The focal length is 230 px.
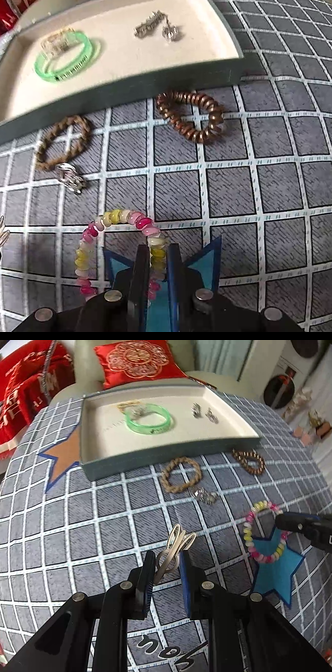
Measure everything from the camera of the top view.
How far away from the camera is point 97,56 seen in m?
0.245

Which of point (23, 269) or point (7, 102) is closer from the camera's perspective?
point (23, 269)

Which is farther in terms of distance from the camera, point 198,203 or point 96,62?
point 96,62

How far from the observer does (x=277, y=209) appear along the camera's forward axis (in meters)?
0.159

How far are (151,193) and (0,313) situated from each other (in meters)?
0.210

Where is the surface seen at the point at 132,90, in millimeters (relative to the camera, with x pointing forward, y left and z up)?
(189, 29, 66)

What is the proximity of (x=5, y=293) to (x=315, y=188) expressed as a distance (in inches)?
12.20

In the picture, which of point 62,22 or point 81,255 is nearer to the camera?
point 81,255

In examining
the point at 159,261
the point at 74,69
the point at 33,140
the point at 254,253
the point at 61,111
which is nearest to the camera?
the point at 159,261

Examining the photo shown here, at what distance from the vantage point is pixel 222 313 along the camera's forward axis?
6.0 cm

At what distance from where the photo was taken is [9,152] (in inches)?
8.66

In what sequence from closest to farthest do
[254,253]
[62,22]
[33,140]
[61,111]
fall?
[254,253], [61,111], [33,140], [62,22]

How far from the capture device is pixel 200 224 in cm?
16.3

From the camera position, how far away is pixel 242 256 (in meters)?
0.150

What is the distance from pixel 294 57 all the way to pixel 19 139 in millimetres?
335

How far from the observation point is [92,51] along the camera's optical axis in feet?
0.822

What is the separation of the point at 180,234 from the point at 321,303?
13.4cm

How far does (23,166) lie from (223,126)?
206 mm

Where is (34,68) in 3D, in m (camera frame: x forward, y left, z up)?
(0.259, 0.181, 0.145)

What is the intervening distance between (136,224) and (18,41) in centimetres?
35.4

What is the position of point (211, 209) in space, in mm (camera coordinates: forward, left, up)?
(166, -35, -32)

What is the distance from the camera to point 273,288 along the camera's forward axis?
0.451 ft

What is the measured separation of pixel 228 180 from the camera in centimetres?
17.2
